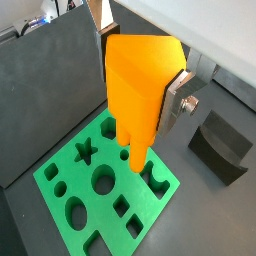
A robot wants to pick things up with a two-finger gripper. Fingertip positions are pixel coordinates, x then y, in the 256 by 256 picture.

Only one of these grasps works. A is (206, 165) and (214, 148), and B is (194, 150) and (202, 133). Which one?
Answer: A

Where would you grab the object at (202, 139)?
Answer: [[220, 180], [226, 157]]

